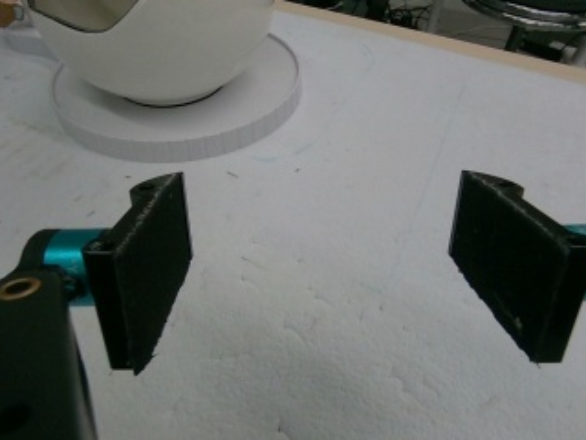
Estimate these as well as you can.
Give the depth of the point at (x=103, y=184) relative to the camera. Report lengths in meters.
Approximately 0.215 m

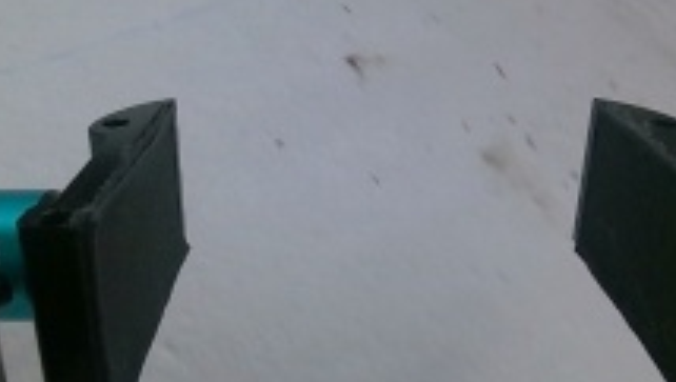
Give the depth of the point at (x=200, y=127) relative to the camera. Report lengths in meters.
Approximately 0.183 m

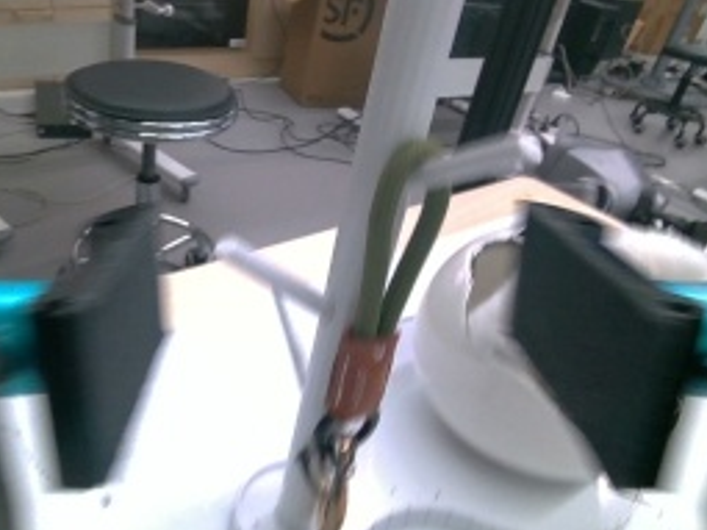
Give the depth of the post seen at (x=420, y=45) relative to the camera. Report lengths in meters.
Approximately 0.160 m

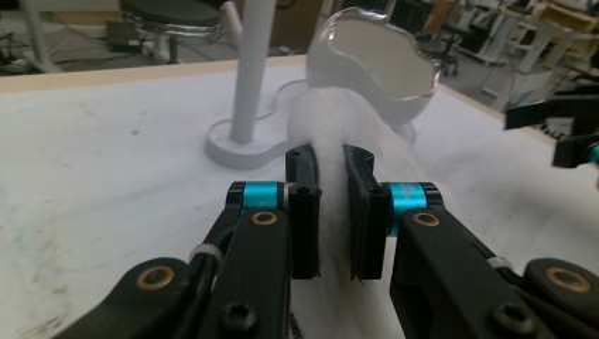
Give the depth of the point at (x=533, y=50) relative to the camera. Report lengths in meters.
Approximately 2.309 m

